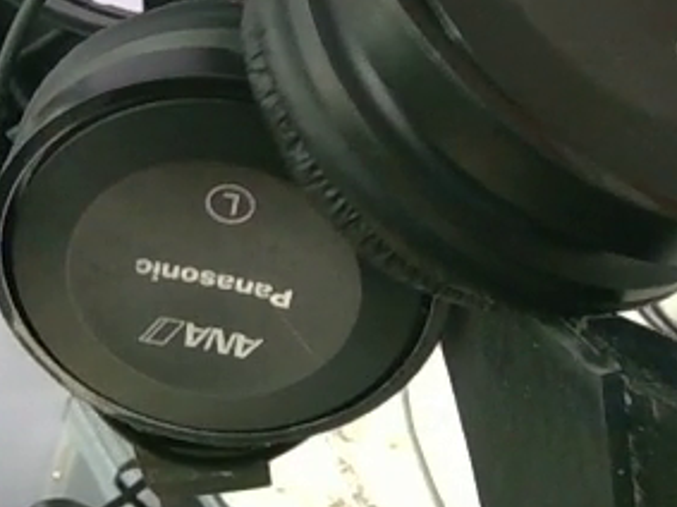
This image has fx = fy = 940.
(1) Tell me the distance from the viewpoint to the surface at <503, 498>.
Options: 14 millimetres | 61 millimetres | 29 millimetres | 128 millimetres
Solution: 128 millimetres
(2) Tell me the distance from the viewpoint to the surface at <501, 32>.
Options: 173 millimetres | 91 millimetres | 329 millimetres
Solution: 91 millimetres
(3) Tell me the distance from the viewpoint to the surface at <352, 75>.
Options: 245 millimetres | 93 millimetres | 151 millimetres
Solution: 93 millimetres
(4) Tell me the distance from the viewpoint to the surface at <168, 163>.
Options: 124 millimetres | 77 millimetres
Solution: 124 millimetres
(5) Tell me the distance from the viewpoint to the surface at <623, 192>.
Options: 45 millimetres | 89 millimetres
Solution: 89 millimetres
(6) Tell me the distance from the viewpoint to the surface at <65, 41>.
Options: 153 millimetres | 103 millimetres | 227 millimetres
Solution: 227 millimetres
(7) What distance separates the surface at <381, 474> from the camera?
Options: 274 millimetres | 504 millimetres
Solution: 504 millimetres
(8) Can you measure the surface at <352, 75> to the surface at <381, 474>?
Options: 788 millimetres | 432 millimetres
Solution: 432 millimetres
